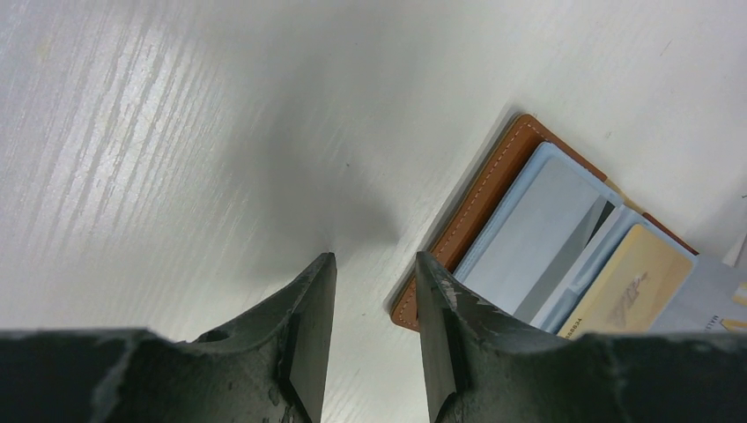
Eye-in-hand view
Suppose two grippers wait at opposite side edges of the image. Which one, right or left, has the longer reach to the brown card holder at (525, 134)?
Left
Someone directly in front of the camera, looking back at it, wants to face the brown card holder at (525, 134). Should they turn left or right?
Left
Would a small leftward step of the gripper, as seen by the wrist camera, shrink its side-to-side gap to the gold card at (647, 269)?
No
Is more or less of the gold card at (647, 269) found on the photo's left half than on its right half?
Less
